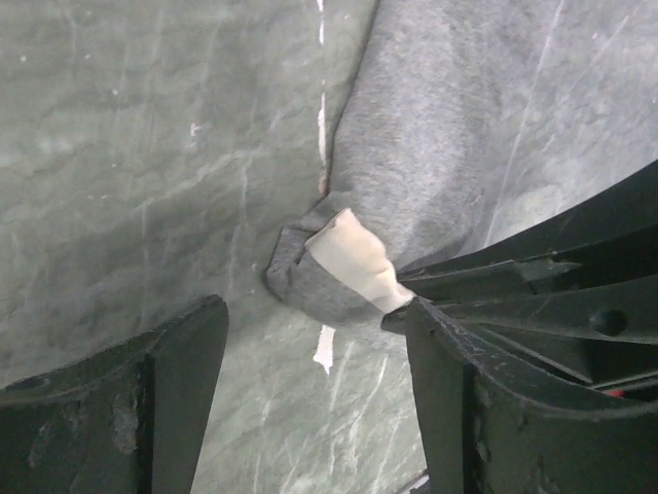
Q1. Estimate how far from the lens pixel 10,172 is.
(A) 0.24 metres (B) 0.11 metres
A1. (B) 0.11 metres

Q2. From where this photo was taken, how far away is pixel 238,472?
(A) 0.18 metres (B) 0.10 metres (C) 0.61 metres (D) 0.33 metres
A2. (A) 0.18 metres

Q3. How far are pixel 115,337 and pixel 355,68 from each other?
(A) 0.12 metres (B) 0.03 metres (C) 0.01 metres (D) 0.06 metres
A3. (A) 0.12 metres

Q4. please estimate depth for pixel 355,68
(A) 0.16 metres (B) 0.08 metres (C) 0.32 metres
A4. (A) 0.16 metres

